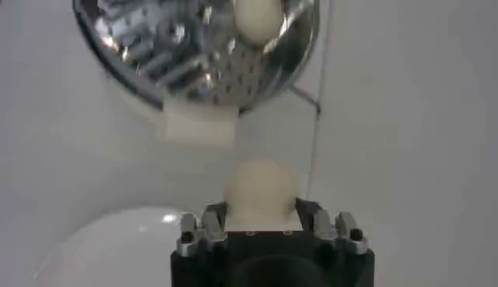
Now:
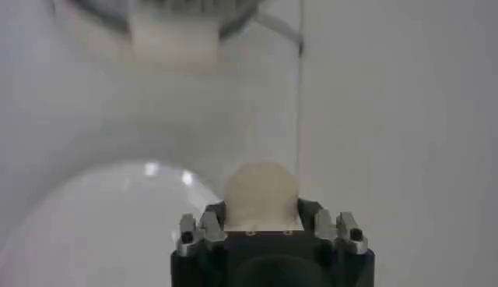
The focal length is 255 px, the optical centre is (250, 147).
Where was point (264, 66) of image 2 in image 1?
[282, 126]
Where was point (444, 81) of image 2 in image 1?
[466, 148]
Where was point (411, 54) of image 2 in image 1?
[431, 120]
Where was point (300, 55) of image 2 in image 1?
[318, 117]
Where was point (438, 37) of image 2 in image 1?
[461, 105]
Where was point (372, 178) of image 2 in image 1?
[381, 243]
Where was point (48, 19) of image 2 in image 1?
[102, 79]
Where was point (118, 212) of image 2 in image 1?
[131, 252]
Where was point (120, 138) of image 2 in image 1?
[143, 184]
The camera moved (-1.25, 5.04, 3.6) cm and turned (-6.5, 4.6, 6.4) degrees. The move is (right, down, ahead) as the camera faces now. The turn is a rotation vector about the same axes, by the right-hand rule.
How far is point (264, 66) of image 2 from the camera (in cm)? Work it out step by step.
Match in image 1: (282, 126)
Lens distortion: small
Corrected for the turn = (282, 126) rotated by (6.5, -4.6, -6.4) degrees = (258, 94)
Shift in y = 94 − 66 = 28 px
Pixels from centre = 94 − 147 = -53 px
Depth = (focal length × move down − pixels from centre × move ahead) / shift = (255 × 5.04 − (-53) × 3.6) / 28 = (1285.2 − (-190.8)) / 28 = 1476 / 28 = 52.7 cm
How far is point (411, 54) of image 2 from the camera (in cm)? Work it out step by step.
Match in image 1: (431, 120)
Lens distortion: small
Corrected for the turn = (431, 120) rotated by (6.5, -4.6, -6.4) degrees = (400, 74)
Shift in y = 74 − 54 = 20 px
Pixels from centre = 74 − 147 = -73 px
Depth = (focal length × move down − pixels from centre × move ahead) / shift = (255 × 5.04 − (-73) × 3.6) / 20 = (1285.2 − (-262.8)) / 20 = 1548 / 20 = 77.4 cm
